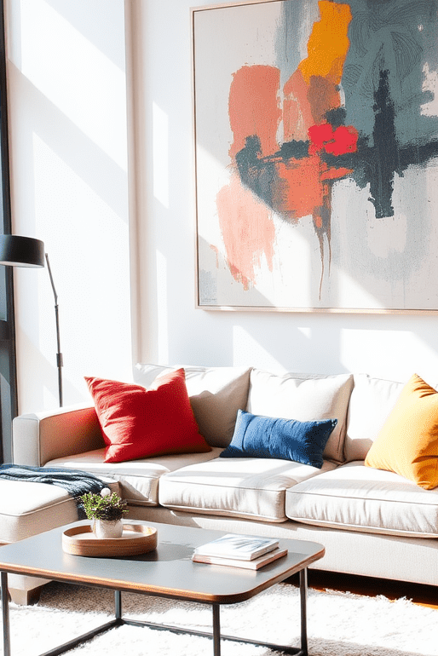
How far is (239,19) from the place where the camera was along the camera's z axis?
529 cm

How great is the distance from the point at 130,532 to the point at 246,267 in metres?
2.17

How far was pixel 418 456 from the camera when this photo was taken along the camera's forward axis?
4090 mm

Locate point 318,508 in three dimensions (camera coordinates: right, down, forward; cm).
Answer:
(40, 72, 408)

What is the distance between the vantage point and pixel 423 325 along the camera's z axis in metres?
4.93

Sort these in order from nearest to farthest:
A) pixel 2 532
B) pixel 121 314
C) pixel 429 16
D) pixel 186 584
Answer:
pixel 186 584
pixel 2 532
pixel 429 16
pixel 121 314

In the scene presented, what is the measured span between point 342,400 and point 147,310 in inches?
56.2

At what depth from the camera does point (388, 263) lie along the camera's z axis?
4.94 meters

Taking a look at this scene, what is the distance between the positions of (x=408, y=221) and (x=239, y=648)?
89.3 inches

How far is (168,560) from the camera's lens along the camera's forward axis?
3281 millimetres

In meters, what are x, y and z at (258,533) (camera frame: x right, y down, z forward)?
(0.16, 0.85, 4.19)

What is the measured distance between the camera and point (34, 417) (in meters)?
4.90

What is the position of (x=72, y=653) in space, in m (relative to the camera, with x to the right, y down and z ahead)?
(-0.50, 1.12, 3.51)

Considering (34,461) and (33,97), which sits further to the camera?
(33,97)

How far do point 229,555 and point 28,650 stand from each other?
0.89m

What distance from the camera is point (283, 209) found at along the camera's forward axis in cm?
519

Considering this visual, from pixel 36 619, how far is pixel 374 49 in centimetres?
302

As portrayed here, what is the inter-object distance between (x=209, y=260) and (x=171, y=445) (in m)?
1.10

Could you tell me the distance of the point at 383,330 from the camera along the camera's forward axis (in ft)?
16.5

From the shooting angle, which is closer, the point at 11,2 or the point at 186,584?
the point at 186,584

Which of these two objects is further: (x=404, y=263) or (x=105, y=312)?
(x=105, y=312)

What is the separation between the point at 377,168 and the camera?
4.93 m

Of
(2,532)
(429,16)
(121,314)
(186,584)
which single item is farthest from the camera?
(121,314)
